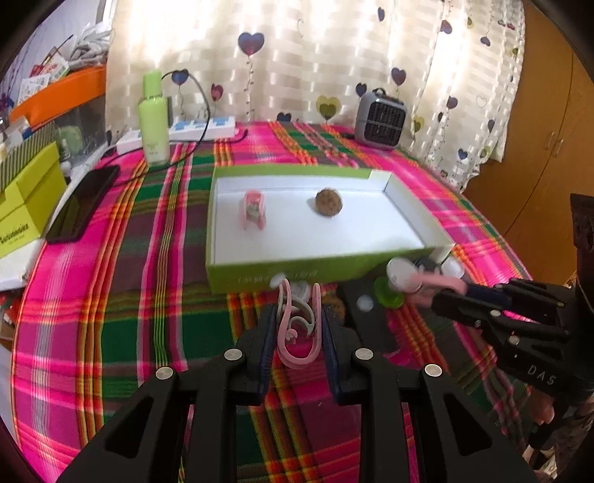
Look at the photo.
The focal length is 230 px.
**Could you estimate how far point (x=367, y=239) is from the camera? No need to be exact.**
Approximately 9 inches.

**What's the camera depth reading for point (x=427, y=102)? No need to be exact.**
Its depth is about 22 inches.

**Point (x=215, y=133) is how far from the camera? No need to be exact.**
Roughly 15 inches.

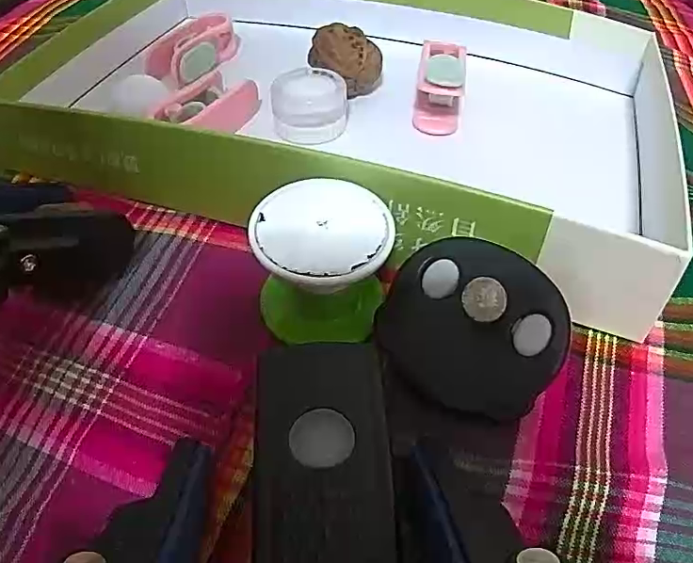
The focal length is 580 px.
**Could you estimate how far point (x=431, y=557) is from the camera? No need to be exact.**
Approximately 4 inches.

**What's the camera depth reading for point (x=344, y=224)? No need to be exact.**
Its depth is about 5 inches.

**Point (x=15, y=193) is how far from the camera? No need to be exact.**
Roughly 6 inches.

